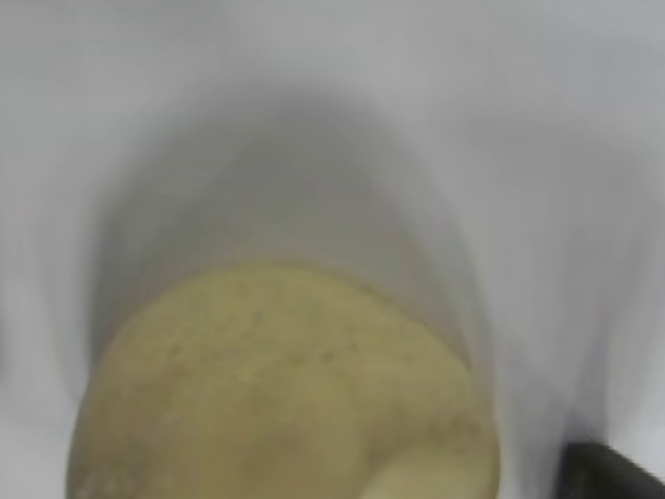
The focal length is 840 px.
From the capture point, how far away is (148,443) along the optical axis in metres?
0.097

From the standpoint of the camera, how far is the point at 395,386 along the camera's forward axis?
10.4cm

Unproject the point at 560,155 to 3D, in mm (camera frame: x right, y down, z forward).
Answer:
(30, -12, 115)

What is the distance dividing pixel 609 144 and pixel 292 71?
4.3 centimetres

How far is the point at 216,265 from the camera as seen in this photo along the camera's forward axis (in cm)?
12.5

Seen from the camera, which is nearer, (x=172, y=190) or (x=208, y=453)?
(x=208, y=453)

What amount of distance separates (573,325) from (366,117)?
4.2 centimetres

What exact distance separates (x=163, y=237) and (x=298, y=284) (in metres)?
0.026

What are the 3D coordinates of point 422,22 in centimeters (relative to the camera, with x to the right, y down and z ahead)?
(1.1, -2.9, 11.2)

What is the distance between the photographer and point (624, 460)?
11.1 centimetres

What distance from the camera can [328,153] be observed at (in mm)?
118

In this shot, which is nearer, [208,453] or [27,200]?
[208,453]

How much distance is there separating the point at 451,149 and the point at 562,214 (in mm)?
17

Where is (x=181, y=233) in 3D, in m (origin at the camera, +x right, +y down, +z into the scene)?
(-0.022, -0.002, 0.124)

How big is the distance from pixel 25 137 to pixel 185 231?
0.027 metres

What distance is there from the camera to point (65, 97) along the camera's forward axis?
0.120 m

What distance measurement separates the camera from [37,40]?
11.7 cm

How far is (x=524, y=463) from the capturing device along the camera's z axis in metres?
0.130

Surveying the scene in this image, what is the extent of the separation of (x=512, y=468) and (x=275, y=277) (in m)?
0.050

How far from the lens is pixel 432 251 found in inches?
4.77
